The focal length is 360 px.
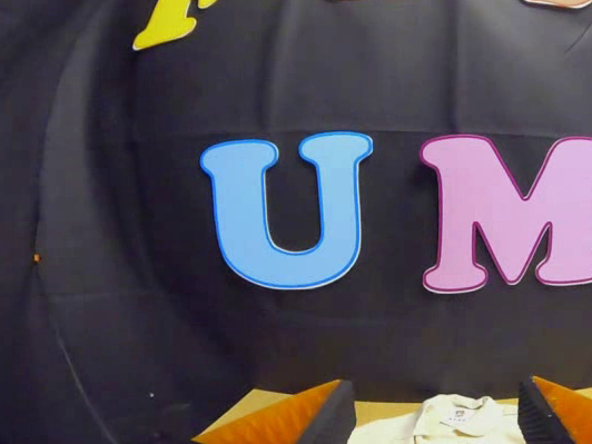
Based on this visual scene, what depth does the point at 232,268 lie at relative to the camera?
71.3cm

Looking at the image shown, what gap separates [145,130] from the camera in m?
0.759

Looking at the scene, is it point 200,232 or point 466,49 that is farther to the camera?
point 200,232

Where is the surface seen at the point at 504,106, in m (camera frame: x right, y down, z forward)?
(0.351, -0.241, 0.519)

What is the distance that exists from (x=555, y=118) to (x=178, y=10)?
0.897 metres

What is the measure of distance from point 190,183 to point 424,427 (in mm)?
699

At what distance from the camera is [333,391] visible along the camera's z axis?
14.2cm

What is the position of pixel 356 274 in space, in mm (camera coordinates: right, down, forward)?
(108, 109, 640)

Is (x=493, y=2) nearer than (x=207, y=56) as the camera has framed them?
Yes

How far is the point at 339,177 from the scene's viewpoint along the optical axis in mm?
614

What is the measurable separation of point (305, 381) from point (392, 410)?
20.2 centimetres

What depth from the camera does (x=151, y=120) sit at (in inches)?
29.46

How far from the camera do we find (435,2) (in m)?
0.538

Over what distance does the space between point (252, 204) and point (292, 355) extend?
0.364 meters

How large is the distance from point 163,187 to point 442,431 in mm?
783

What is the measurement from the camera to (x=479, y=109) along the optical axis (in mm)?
536

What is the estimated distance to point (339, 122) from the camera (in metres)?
0.612

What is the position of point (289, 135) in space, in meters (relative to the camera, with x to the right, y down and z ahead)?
(-0.019, -0.177, 0.641)

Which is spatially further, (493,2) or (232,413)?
(232,413)

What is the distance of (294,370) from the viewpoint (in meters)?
0.732

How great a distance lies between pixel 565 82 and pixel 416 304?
566mm
